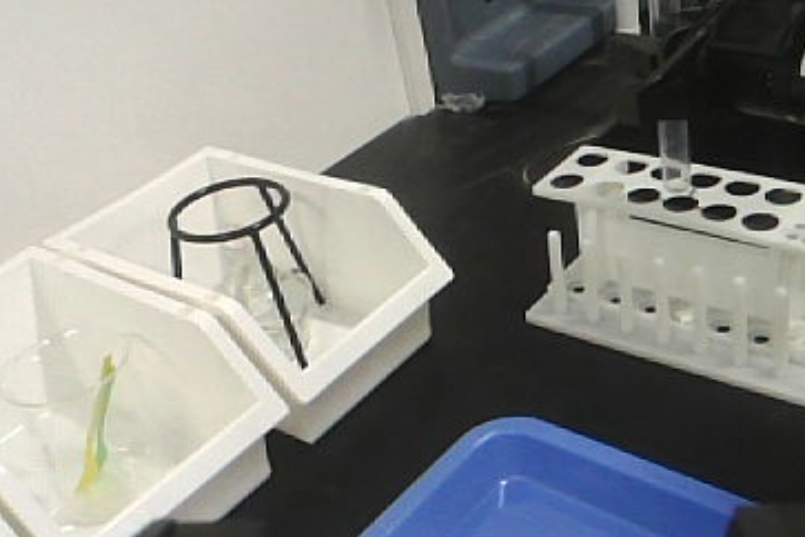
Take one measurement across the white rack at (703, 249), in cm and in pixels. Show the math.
True span ≈ 13.4 cm
Opposite edges: (669, 364), (727, 171)
Span in pixels = √((727 - 669)² + (364 - 171)²) = 202 px
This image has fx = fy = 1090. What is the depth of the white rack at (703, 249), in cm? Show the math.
Distance from the camera = focal length × true span / span in pixels = 1090 × 13.4 / 202 = 72.3 cm
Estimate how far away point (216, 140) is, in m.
0.926
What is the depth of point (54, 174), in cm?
81.1
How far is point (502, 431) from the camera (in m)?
0.648
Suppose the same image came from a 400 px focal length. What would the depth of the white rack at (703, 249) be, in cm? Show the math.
Distance from the camera = focal length × true span / span in pixels = 400 × 13.4 / 202 = 26.5 cm
